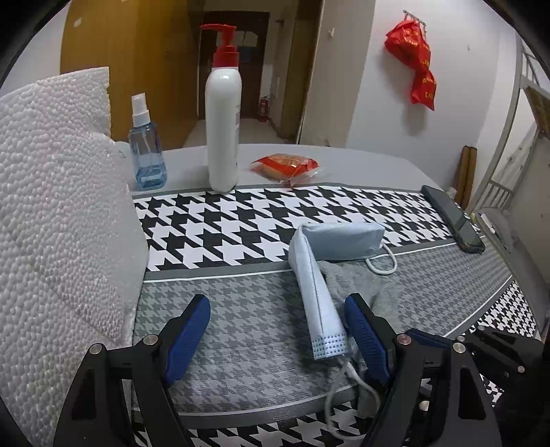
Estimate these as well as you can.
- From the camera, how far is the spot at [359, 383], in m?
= 0.109
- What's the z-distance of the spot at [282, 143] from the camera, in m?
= 2.458
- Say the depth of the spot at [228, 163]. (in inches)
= 8.8
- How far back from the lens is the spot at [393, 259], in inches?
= 7.7
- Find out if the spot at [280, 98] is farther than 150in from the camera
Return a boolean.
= False
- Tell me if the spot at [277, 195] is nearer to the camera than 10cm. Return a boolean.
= False
